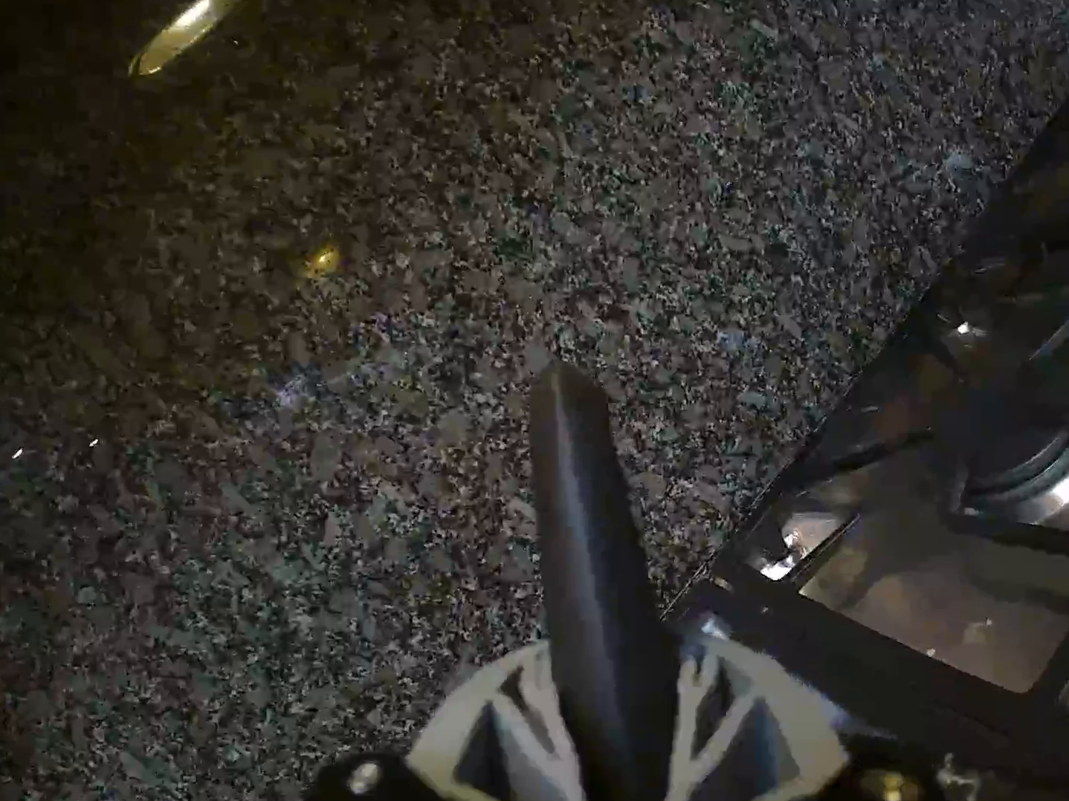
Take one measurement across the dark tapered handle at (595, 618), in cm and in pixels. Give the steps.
Physical size ≈ 1.7 cm
Opposite edges: (546, 633), (656, 601)
Size in the image = √((656 - 546)² + (633 - 601)²) = 115 px
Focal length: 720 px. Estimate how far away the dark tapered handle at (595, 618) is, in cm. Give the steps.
Distance from the camera = focal length · physical size / size in the image = 720 · 1.7 / 115 = 10.6 cm
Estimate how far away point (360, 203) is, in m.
0.427
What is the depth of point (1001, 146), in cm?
59.7
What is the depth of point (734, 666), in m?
0.106
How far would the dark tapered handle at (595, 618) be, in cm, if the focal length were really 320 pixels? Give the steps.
Distance from the camera = focal length · physical size / size in the image = 320 · 1.7 / 115 = 4.7 cm
